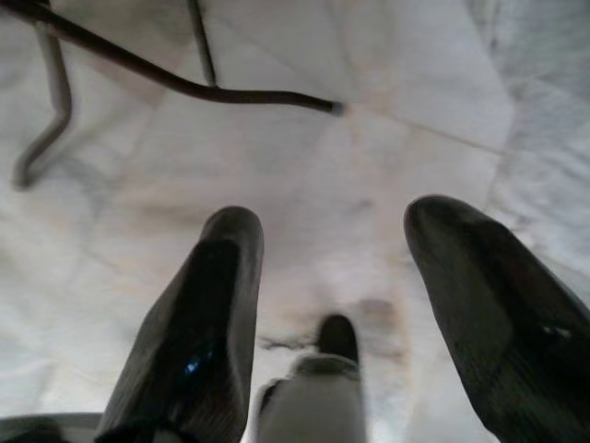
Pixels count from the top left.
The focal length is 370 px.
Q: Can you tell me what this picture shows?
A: Two dark gripper fingers point out over a pale, marble-like floor, with thin bent legs of some furniture at the top left and a grey object with a dark tip at the bottom.
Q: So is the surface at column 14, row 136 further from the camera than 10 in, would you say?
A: yep
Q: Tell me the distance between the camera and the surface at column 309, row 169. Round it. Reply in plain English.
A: Looking through the camera, the surface at column 309, row 169 is about 26 in away.
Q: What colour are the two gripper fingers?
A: Black
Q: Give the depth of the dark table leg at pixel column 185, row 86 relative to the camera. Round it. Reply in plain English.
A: The dark table leg at pixel column 185, row 86 is at a depth of 21 in.
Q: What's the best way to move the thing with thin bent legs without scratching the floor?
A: Lift it, don't drag it
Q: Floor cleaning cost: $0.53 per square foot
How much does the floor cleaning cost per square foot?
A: The floor cleaning costs $0.53 per square foot.
